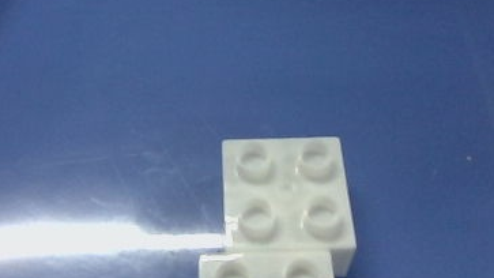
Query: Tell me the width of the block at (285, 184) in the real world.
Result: Approx. 3.2 centimetres.
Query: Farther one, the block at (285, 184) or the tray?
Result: The tray.
